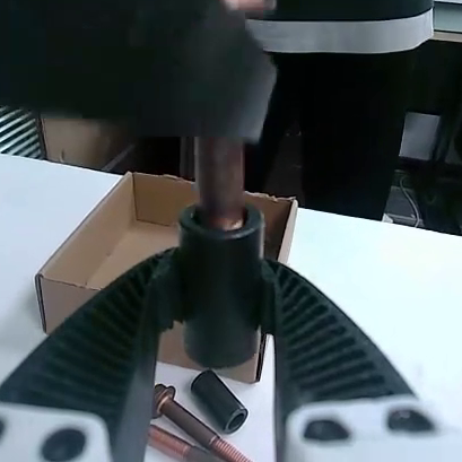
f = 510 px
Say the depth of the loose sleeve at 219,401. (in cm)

roughly 29.3 cm

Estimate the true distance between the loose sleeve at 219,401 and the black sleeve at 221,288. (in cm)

roughly 19.8 cm

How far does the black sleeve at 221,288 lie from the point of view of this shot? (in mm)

roughly 121 mm

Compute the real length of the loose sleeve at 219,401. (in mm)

roughly 37 mm

